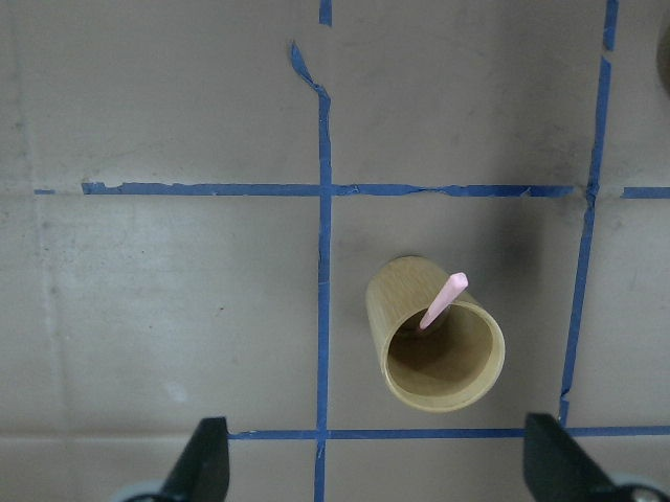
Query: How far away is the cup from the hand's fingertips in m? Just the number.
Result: 0.231
